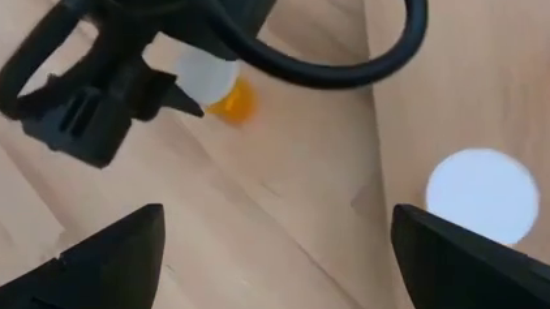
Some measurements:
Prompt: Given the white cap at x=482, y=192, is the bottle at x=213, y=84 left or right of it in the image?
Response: Left.

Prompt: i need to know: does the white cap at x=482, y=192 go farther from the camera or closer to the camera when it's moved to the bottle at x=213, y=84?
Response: Farther.

